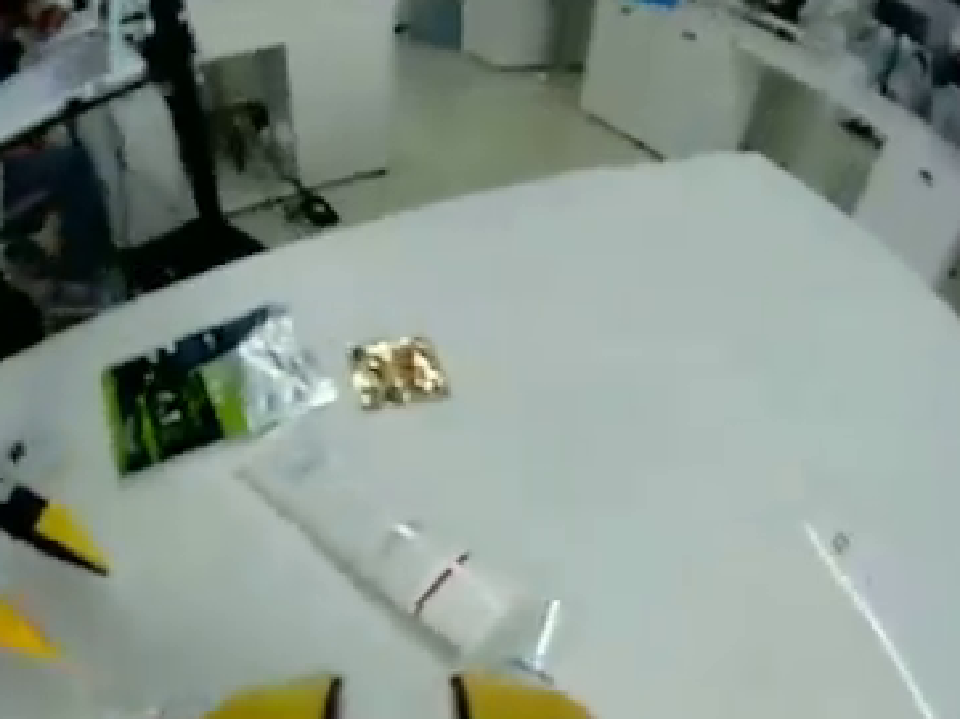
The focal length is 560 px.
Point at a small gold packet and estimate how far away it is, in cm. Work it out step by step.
Location: (399, 370)
Opposite edges: (354, 379), (440, 363)
Apparent size = √((440 − 354)² + (379 − 363)²) = 87 px
Real size ≈ 6.4 cm
Distance = focal length × real size ÷ apparent size = 560 × 6.4 ÷ 87 = 41.2 cm
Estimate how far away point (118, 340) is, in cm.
43.1
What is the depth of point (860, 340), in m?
0.44
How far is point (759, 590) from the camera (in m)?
0.29
